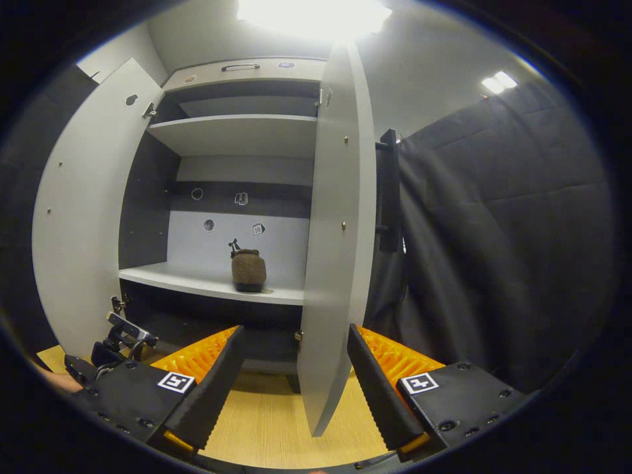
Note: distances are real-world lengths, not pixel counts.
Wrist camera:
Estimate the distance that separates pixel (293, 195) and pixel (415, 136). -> 1066 mm.
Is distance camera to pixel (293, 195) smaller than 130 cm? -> Yes.
